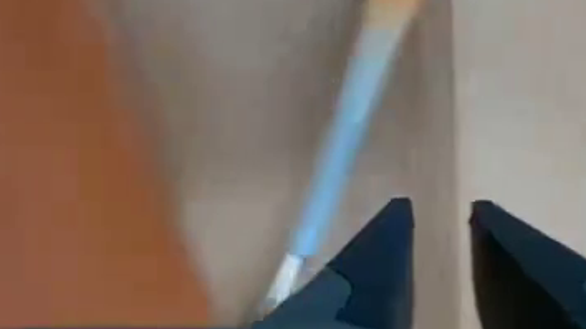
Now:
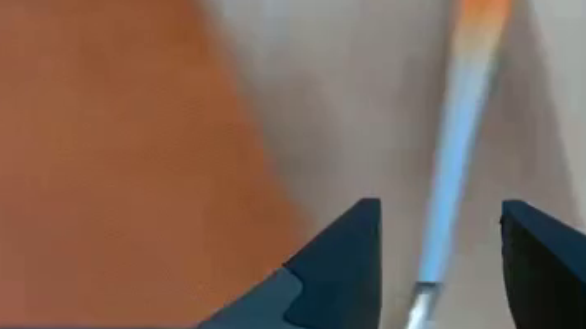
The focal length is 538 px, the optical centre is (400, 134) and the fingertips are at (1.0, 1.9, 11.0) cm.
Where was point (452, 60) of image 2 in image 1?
[361, 27]
